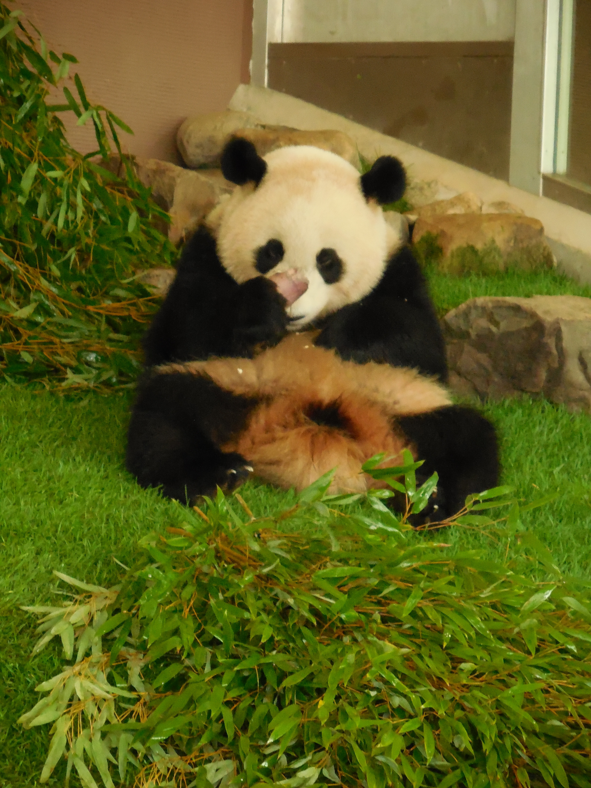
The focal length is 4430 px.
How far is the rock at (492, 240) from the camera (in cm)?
1105.0
